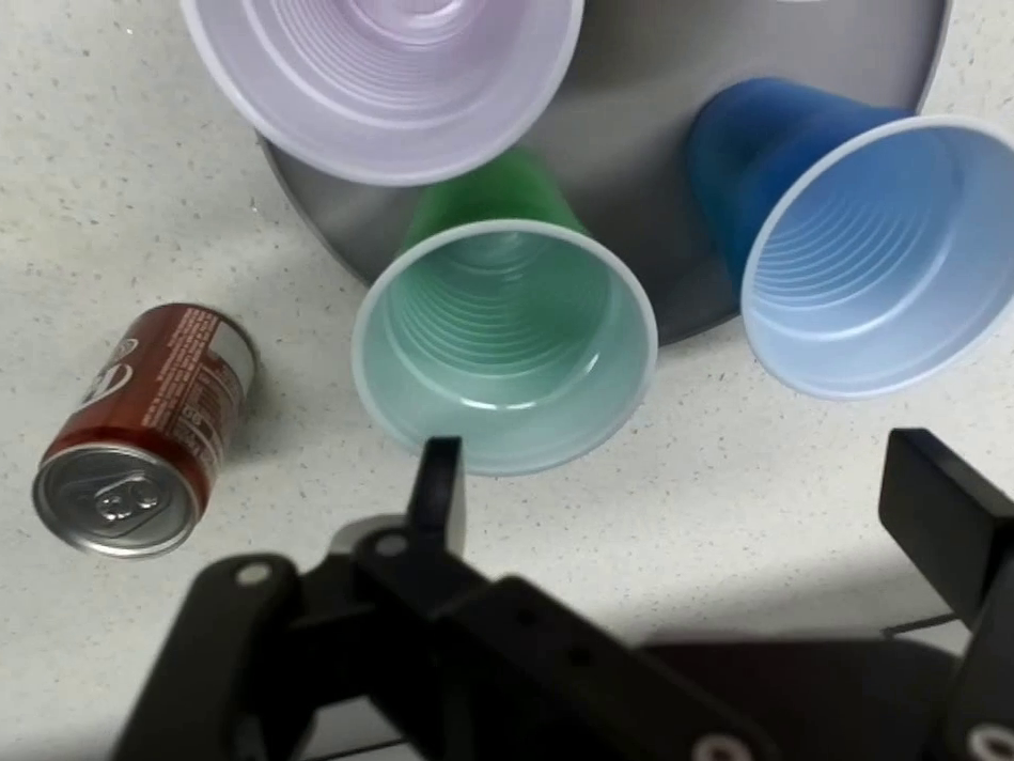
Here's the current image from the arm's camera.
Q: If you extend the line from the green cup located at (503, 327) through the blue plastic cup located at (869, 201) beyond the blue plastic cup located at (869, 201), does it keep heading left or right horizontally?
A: Right.
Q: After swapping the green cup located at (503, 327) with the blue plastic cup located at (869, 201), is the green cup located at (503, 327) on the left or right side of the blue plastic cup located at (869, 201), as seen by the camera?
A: Right.
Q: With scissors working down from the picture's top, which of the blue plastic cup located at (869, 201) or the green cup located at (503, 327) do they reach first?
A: The blue plastic cup.
